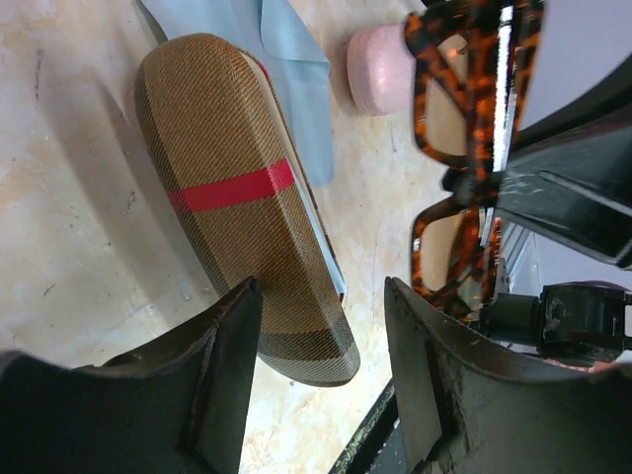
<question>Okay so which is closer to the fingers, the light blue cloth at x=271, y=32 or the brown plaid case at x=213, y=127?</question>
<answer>The brown plaid case is the closer one.</answer>
